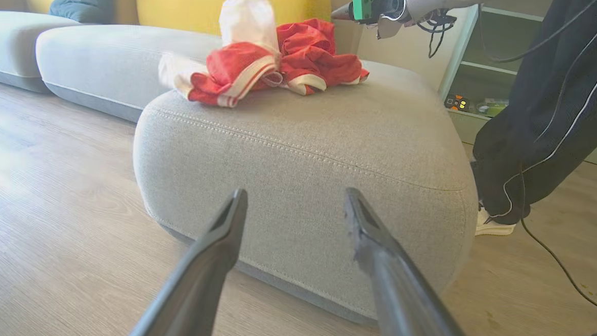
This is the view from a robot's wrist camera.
| the point at (45,274) camera distance | 45.3 centimetres |
| more remote of the point at (92,154) and the point at (370,335) | the point at (92,154) |
| depth diff the point at (541,176) - the point at (302,265) | 23.9 centimetres |
| closer to viewer the point at (371,181) vs the point at (178,78) | the point at (371,181) |
